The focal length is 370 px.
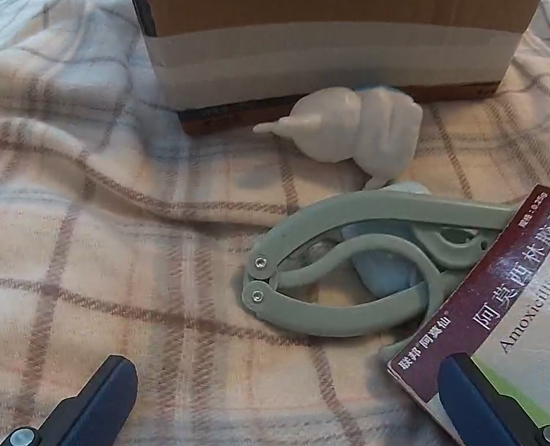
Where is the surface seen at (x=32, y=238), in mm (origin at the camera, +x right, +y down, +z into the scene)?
(-90, 4, 114)

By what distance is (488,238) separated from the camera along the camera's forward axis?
135 mm

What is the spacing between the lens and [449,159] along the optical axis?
0.18m

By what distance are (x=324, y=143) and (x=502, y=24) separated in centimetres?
13.0

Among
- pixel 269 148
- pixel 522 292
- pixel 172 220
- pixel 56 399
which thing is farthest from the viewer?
pixel 269 148

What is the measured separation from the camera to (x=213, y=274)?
137 mm

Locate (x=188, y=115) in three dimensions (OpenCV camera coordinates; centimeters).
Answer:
(-4.8, -6.0, 19.4)

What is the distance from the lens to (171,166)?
0.597 ft

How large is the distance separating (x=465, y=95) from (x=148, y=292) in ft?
0.71

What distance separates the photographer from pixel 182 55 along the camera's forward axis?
155mm

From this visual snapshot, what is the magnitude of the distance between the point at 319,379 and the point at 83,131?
0.527 ft

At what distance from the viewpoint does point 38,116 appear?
0.17 metres

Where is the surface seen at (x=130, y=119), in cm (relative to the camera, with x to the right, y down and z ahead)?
(-7.6, -5.5, 17.7)

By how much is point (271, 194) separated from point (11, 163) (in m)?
0.13

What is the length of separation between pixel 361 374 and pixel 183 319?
6.6cm

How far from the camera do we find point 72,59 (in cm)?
18.7

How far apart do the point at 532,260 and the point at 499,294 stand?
0.02 metres

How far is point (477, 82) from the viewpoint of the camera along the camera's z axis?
0.640 feet

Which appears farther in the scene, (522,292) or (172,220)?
(172,220)

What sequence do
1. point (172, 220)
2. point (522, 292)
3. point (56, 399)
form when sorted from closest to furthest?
point (56, 399), point (522, 292), point (172, 220)

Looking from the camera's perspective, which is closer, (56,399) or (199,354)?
(56,399)

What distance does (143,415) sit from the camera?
0.09 m
